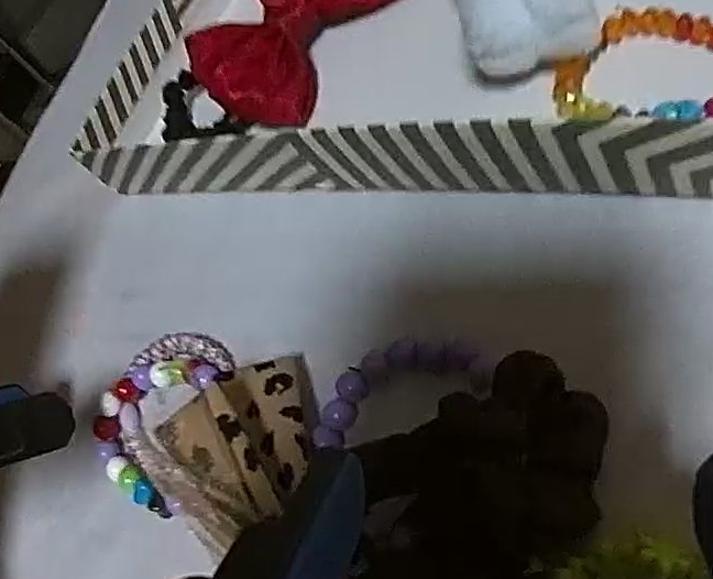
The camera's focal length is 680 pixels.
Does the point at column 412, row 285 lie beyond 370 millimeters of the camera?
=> No.
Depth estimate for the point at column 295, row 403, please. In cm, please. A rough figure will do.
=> Roughly 19 centimeters from the viewpoint.
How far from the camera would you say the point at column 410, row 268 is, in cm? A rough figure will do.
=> Somewhere near 21 centimeters.
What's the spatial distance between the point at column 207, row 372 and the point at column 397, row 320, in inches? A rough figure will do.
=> approx 3 inches
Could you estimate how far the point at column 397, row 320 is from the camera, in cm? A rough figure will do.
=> It's about 20 centimeters away.
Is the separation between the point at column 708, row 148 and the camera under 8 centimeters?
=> No.
